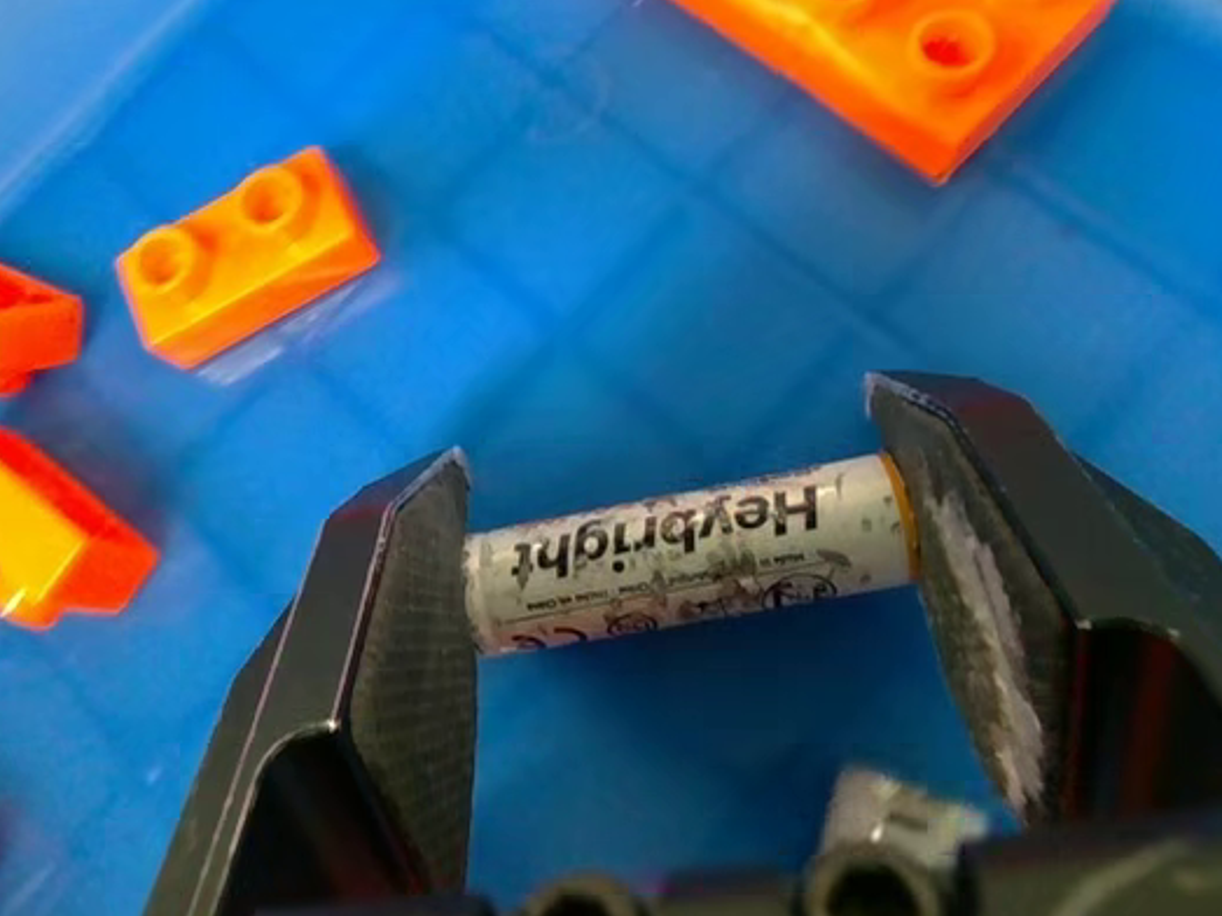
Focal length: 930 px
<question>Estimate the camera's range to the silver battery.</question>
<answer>10 centimeters</answer>
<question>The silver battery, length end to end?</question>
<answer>5 centimeters</answer>
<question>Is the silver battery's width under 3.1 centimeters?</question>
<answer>yep</answer>
